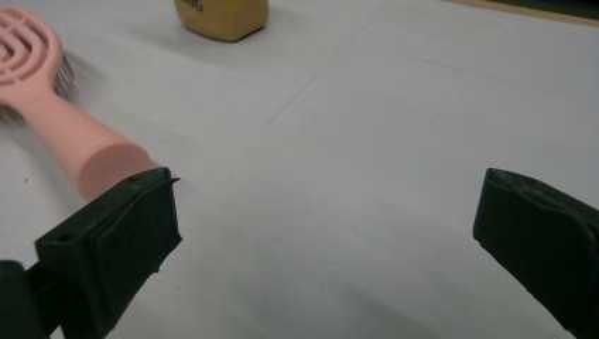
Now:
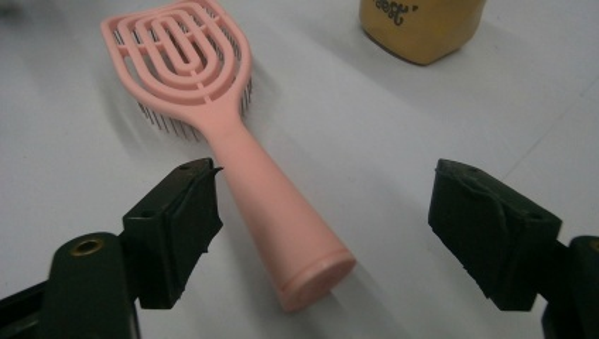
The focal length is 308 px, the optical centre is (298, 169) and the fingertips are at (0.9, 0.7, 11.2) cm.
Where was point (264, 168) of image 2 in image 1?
[68, 113]
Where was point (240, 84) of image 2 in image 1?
[50, 65]
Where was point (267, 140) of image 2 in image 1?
[94, 111]
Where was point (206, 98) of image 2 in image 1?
[15, 79]
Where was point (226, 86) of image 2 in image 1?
[35, 69]
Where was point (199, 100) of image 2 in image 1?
[8, 82]
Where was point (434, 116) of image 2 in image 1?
[242, 71]
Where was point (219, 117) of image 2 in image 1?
[28, 91]
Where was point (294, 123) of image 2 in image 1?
[120, 97]
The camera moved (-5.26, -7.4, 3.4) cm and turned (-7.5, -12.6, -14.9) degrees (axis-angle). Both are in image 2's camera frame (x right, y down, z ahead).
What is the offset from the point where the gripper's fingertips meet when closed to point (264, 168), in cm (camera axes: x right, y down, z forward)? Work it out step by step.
Match in image 1: (68, 113)
Lens distortion: small
With the camera's turn undone = (68, 113) rotated by (7.5, 12.6, 14.9) degrees = (177, 35)
Disparity in y = 35 − 168 = -133 px
Pixels from centre = 35 − 169 = -134 px
Depth = (focal length × move down − pixels from centre × move ahead) / disparity = (308 × (-7.4) − (-134) × 3.4) / (-133) = (-2279.2 − (-455.6)) / (-133) = -1823.6 / (-133) = 13.7 cm
Right of the camera = (x − centre x) × depth / focal length = (264 − 298) × 13.7 / 308 = -1.5 cm
Down from the camera = (y − centre y) × depth / focal length = (168 − 169) × 13.7 / 308 = 0.0 cm
From the fingertips = (right, down, depth) − fingertips = (-1.5, 0.0, 13.7) − (0.9, 0.7, 11.2) = (-2.4, -0.7, 2.5) cm
Between the fingers? no
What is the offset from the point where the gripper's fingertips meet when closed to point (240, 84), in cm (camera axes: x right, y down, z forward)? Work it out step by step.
Match in image 1: (50, 65)
Lens distortion: small
With the camera's turn undone = (50, 65) rotated by (7.5, 12.6, 14.9) degrees = (170, -14)
Disparity in y = -14 − 84 = -98 px
Pixels from centre = -14 − 169 = -183 px
Depth = (focal length × move down − pixels from centre × move ahead) / disparity = (308 × (-7.4) − (-183) × 3.4) / (-98) = (-2279.2 − (-622.2)) / (-98) = -1657 / (-98) = 16.9 cm
Right of the camera = (x − centre x) × depth / focal length = (240 − 298) × 16.9 / 308 = -3.2 cm
Down from the camera = (y − centre y) × depth / focal length = (84 − 169) × 16.9 / 308 = -4.7 cm
From the fingertips = (right, down, depth) − fingertips = (-3.2, -4.7, 16.9) − (0.9, 0.7, 11.2) = (-4.1, -5.4, 5.7) cm
Between the fingers? no
